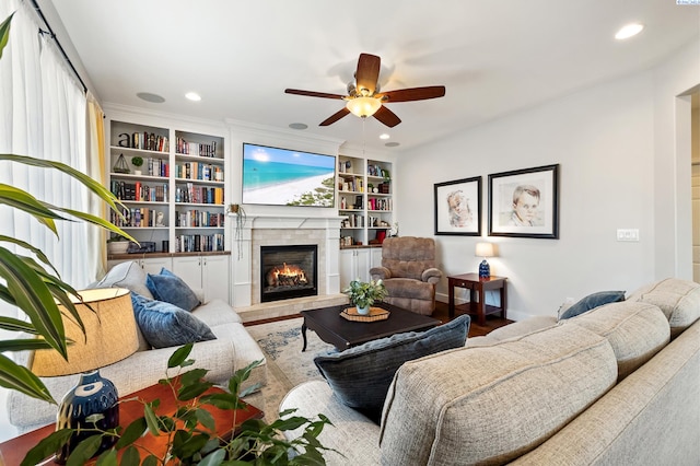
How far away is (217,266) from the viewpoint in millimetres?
3990

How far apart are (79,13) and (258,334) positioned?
3053 millimetres

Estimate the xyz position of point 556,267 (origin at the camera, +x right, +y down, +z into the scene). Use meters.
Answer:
(2.33, 0.39, 3.44)

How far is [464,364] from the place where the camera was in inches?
25.3

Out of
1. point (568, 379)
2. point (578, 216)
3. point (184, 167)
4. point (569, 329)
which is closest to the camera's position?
point (568, 379)

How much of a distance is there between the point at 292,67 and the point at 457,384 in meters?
2.82

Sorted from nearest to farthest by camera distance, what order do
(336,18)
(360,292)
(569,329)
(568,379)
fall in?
(568,379) → (569,329) → (336,18) → (360,292)

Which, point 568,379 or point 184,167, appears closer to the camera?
point 568,379

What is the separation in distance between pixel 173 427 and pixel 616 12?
10.2ft

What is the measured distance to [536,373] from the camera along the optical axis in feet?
2.17

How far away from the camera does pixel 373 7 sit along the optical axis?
1.96 metres

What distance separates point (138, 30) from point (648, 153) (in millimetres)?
4369

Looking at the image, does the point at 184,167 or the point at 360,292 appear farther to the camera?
the point at 184,167

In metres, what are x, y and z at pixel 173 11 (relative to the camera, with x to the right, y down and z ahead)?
(-1.17, -1.46, 2.00)

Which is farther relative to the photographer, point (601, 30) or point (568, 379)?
point (601, 30)

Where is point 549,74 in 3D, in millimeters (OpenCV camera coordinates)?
(1855, -1469, 2822)

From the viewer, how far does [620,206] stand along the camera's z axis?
2.97 meters

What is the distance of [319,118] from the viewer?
3.90 metres

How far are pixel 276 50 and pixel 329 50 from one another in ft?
1.42

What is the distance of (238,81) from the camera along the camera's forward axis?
9.65 feet

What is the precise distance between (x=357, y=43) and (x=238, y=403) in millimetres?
2490

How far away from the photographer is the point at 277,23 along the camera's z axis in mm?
2123

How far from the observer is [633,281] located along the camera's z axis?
2.89 metres
